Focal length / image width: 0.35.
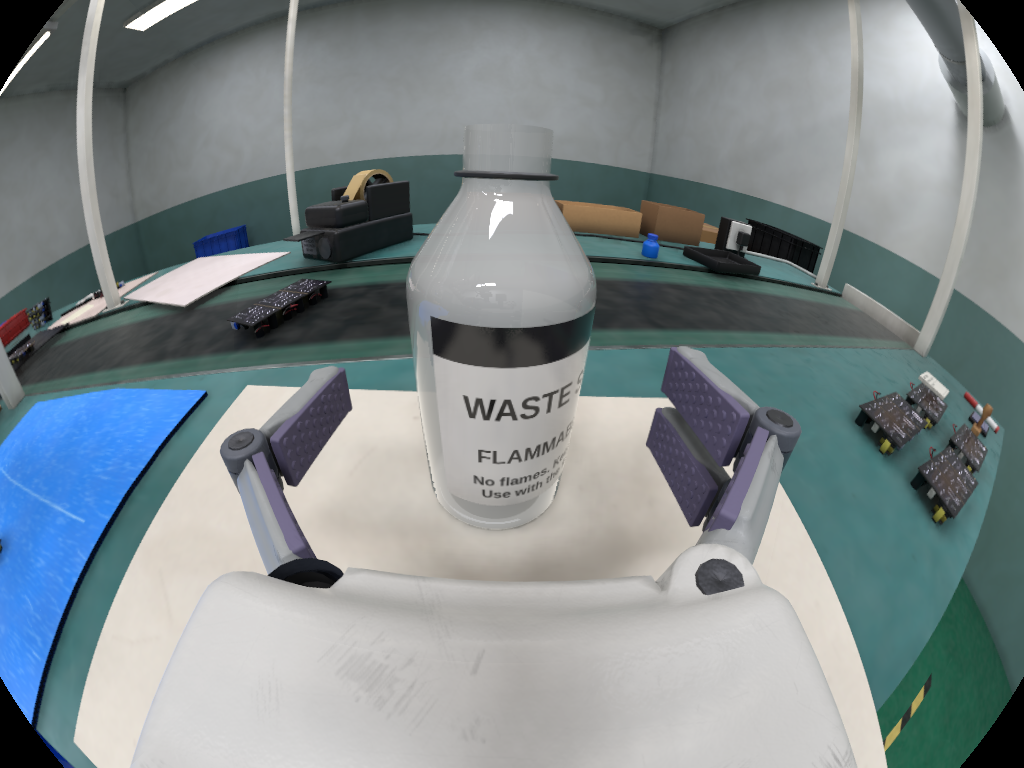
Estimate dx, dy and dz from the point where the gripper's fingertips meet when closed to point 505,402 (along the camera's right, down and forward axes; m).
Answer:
(0.001, 0.003, -0.011)

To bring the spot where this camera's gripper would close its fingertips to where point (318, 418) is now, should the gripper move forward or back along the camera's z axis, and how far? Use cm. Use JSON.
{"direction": "back", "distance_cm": 2.5}

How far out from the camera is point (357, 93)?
7.572ft

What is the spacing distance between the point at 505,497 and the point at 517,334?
79 millimetres

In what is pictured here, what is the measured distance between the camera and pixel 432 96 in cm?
248.5

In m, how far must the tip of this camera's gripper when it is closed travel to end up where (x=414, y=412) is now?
0.131

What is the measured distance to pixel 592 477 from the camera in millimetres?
202

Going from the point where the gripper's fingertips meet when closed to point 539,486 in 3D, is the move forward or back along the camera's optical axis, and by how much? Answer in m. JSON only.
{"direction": "forward", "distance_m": 0.025}

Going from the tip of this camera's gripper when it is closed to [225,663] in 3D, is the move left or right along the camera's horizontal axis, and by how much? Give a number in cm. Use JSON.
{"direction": "left", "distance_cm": 2.7}

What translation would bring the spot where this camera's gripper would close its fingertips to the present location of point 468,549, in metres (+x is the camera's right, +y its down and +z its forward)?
(-0.018, 0.078, 0.030)

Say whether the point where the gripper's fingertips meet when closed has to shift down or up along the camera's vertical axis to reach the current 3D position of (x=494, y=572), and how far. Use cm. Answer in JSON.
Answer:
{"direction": "down", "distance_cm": 8.5}

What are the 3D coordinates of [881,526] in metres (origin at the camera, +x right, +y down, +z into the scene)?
(0.286, 0.110, 0.151)

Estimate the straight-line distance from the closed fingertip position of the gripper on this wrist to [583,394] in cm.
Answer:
15.6

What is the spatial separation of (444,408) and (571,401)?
0.160ft

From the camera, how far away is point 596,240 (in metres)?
0.767

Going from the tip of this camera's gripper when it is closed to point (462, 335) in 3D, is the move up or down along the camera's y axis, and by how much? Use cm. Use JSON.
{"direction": "up", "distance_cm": 1.8}

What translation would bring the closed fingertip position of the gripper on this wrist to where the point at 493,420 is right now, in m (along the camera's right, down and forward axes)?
(-0.003, 0.009, -0.007)

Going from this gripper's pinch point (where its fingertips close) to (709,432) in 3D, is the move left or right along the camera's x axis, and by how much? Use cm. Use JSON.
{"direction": "right", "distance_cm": 6.2}

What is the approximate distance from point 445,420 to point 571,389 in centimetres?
4.8

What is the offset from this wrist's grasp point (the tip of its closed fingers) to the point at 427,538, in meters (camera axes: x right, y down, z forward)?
(-0.039, 0.074, 0.033)
